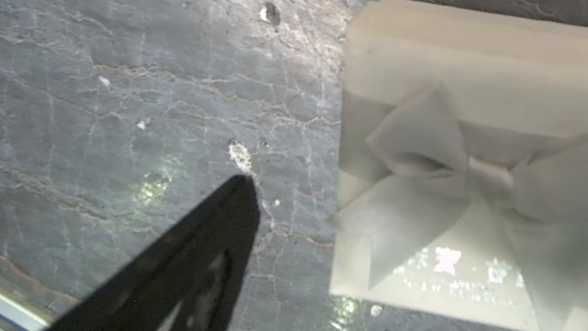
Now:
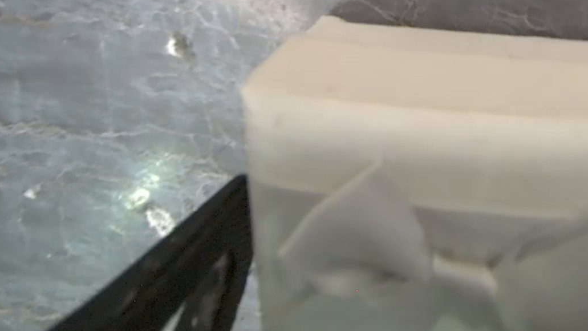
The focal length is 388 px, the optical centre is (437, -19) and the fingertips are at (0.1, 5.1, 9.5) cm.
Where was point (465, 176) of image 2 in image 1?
[494, 101]
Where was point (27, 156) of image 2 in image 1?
[143, 94]
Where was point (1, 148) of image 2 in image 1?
[125, 86]
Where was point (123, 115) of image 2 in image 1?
[220, 66]
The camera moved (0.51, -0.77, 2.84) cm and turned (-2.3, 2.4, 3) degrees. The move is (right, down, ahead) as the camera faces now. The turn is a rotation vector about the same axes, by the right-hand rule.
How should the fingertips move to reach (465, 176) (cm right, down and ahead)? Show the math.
Match in image 1: (494, 101)
Lens distortion: small
With the camera's turn undone = (494, 101) rotated by (2.3, -2.4, -3) degrees = (483, 81)
Shift in y = 81 − 176 = -95 px
Pixels from centre = 81 − (-19) = 100 px
Depth = (focal length × move down − pixels from centre × move ahead) ÷ shift = (388 × (-0.77) − 100 × 2.84) ÷ (-95) = (-298.76 − 284) ÷ (-95) = -582.76 ÷ (-95) = 6.1 cm
Right of the camera ≈ 0.4 cm
Down from the camera ≈ 2.9 cm
From the fingertips = (right, down, depth) − fingertips = (0.4, 2.9, 6.1) − (0.1, 5.1, 9.5) = (0.3, -2.2, -3.4) cm
If I closed now, would that point be between the fingertips? no
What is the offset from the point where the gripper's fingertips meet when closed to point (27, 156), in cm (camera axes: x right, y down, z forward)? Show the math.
Match in image 1: (143, 94)
Lens distortion: small
With the camera's turn undone = (143, 94) rotated by (2.3, -2.4, -3) degrees = (126, 97)
Shift in x = 126 − 27 = 99 px
Pixels from centre = 126 − 437 = -311 px
Depth = (focal length × move right − pixels from centre × move ahead) ÷ shift = (388 × 0.51 − (-311) × 2.84) ÷ 99 = (197.88 − (-883.24)) ÷ 99 = 1081.12 ÷ 99 = 10.9 cm
Right of the camera ≈ -11.6 cm
Down from the camera ≈ 4.6 cm
From the fingertips = (right, down, depth) − fingertips = (-11.6, 4.6, 10.9) − (0.1, 5.1, 9.5) = (-11.7, -0.5, 1.4) cm
If I closed now, would that point be between the fingertips? no
